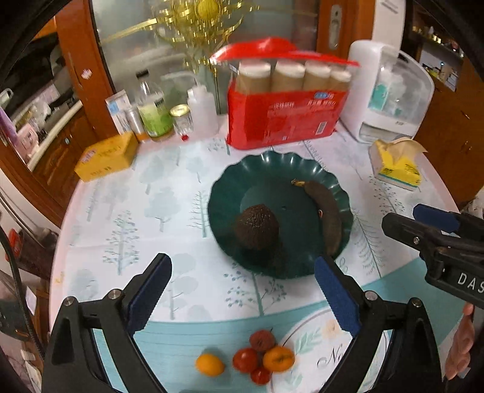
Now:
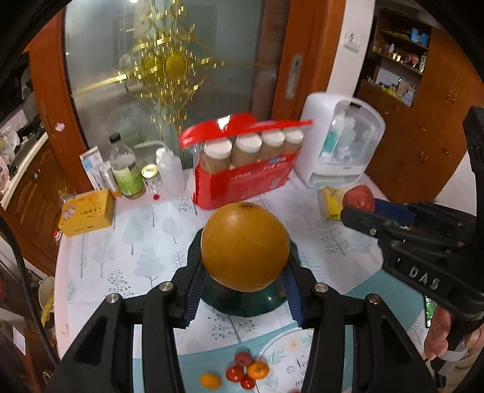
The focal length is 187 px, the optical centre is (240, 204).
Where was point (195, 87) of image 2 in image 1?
[231, 28]
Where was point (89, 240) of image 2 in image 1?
[104, 183]
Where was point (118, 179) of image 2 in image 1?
[143, 117]
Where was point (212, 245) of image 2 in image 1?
moved
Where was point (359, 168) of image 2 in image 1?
[411, 128]
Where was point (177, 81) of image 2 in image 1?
[210, 23]
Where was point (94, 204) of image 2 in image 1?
[114, 145]
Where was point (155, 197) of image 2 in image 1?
[183, 138]
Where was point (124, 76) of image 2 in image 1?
[154, 20]
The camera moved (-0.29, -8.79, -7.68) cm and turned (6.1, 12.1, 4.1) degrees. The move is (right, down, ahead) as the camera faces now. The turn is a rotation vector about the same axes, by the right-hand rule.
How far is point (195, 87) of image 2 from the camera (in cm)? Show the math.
Match in image 1: (231, 28)
Lens distortion: too large to triangulate
Depth by eye ≈ 41.3 cm
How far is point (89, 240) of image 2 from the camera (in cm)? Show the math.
Match in image 1: (104, 183)
Lens distortion: too large to triangulate
Depth by eye ≈ 36.9 cm
